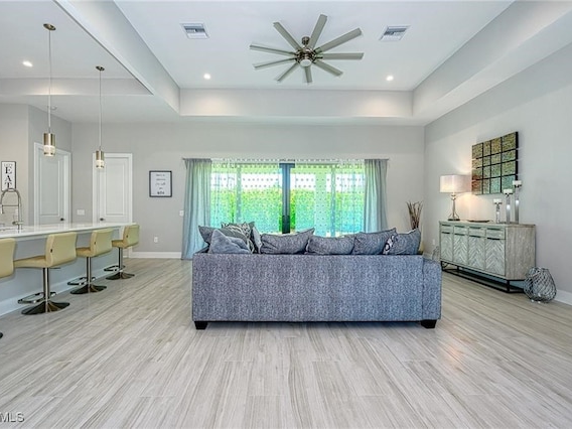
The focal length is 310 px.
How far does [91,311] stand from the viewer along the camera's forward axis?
329 cm

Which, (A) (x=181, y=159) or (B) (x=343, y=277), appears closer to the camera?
(B) (x=343, y=277)

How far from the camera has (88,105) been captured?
5.56 meters

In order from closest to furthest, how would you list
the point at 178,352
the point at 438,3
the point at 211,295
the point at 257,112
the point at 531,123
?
the point at 178,352 < the point at 211,295 < the point at 438,3 < the point at 531,123 < the point at 257,112

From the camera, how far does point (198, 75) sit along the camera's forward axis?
5368 mm

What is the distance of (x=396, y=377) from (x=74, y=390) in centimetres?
206

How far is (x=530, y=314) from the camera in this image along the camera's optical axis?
3382 mm

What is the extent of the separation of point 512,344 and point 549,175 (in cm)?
255

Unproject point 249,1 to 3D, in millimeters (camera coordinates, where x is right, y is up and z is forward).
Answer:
(-421, 2416, 3466)

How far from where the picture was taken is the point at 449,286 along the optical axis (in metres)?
4.58

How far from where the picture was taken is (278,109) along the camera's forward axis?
6080 mm

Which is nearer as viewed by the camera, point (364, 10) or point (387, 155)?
point (364, 10)

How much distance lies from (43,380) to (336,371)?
1946mm

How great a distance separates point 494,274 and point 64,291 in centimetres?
585

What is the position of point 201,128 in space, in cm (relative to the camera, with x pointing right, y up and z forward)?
(-188, 192, 678)

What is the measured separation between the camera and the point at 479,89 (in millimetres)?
4895

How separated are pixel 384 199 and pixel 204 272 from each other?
16.9 feet

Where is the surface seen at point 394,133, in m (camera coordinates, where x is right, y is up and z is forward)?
(2.44, 1.83, 7.02)

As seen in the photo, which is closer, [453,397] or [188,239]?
[453,397]

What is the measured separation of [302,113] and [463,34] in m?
2.84

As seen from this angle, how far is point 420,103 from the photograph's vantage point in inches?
232

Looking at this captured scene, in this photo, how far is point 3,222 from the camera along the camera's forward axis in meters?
5.47

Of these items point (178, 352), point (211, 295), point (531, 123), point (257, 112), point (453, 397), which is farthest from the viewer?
point (257, 112)
